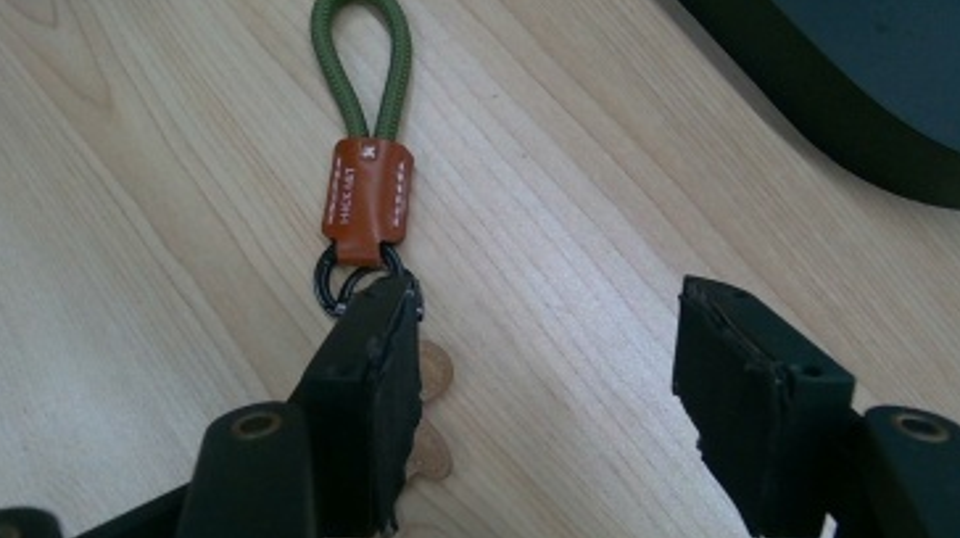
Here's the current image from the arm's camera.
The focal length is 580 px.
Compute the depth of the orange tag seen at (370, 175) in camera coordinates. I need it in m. 0.176 metres
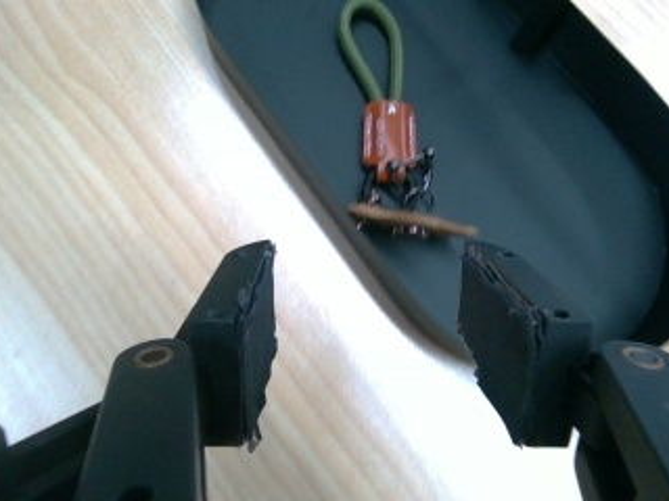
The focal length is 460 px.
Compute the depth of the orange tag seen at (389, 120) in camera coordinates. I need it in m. 0.222 metres
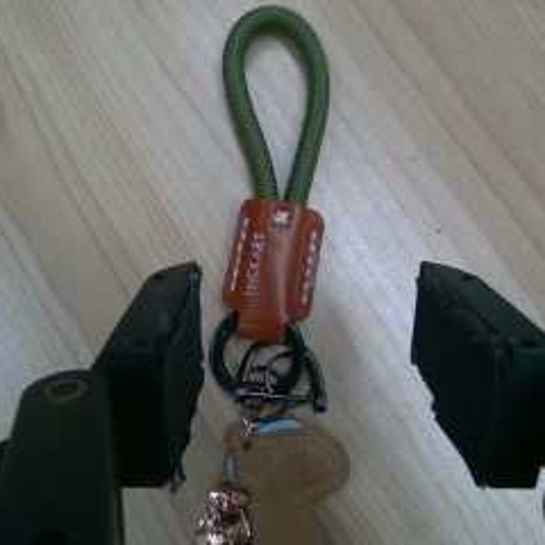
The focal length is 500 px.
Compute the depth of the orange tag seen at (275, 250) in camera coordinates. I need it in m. 0.139 metres
